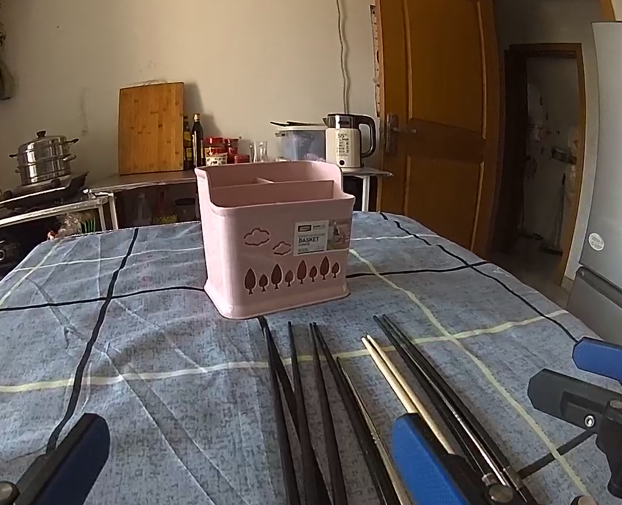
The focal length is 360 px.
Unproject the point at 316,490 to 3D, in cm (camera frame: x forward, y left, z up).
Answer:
(16.0, -0.8, -12.5)

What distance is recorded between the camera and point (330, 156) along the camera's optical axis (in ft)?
4.672

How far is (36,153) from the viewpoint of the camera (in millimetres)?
1070

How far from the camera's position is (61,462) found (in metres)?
0.059

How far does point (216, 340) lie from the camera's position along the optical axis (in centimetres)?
29.0

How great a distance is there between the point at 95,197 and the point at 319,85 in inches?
47.55

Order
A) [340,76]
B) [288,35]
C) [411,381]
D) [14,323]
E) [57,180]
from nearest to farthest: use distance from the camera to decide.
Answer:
[411,381], [14,323], [57,180], [288,35], [340,76]

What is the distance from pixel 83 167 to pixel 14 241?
0.509 metres

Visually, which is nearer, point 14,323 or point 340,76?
point 14,323

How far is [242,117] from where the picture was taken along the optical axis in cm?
163.6

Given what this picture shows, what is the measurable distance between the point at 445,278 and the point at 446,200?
1429 mm

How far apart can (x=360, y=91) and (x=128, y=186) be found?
128.8 centimetres

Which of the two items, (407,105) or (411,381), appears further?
(407,105)

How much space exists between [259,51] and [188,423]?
176.5cm

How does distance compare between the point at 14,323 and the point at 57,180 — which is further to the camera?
the point at 57,180

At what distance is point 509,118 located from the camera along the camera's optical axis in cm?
274.2

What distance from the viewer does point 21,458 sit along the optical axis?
0.139 metres

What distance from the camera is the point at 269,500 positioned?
0.500ft

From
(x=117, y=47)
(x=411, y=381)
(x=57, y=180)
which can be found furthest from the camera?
(x=117, y=47)

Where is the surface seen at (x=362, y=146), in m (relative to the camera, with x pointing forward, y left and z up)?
(1.442, -0.224, 0.443)

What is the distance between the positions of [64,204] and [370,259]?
1.138 m

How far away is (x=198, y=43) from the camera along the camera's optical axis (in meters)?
1.459

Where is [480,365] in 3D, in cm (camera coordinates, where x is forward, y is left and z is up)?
(27.6, -15.1, -9.0)
